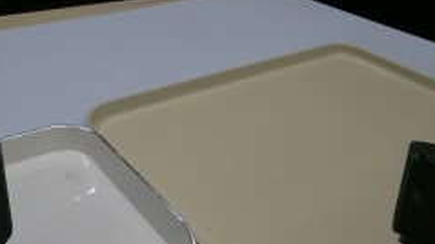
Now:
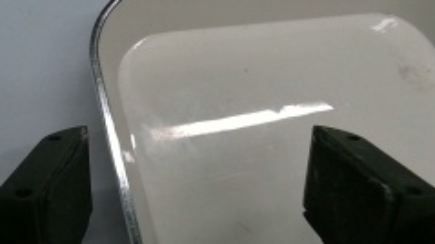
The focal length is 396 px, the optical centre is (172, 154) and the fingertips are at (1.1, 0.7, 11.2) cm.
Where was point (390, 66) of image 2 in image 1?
[59, 174]
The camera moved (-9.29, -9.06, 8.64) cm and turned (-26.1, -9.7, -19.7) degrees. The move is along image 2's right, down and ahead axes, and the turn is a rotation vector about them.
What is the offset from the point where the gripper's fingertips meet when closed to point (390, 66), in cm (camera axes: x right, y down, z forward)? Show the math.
In image 1: (59, 174)
Lens distortion: small
Without the rotation = (59, 174) rotated by (26.1, 9.7, 19.7) degrees = (153, -42)
Parallax in x = 153 - 390 = -237 px
Pixels from centre = 153 - 172 = -19 px
Depth = (focal length * move right - pixels from centre * move ahead) / parallax = (396 * (-9.29) - (-19) * 8.64) / (-237) = (-3678.84 - (-164.16)) / (-237) = -3514.68 / (-237) = 14.8 cm
Right of the camera = (x - centre x) * depth / focal length = (390 - 172) * 14.8 / 396 = 8.1 cm
Down from the camera = (y - centre y) * depth / focal length = (66 - 154) * 14.8 / 396 = -3.3 cm
From the fingertips = (right, down, depth) - fingertips = (8.1, -3.3, 14.8) - (1.1, 0.7, 11.2) = (7.0, -4.0, 3.6) cm
If I closed now, would that point be between the fingertips? no
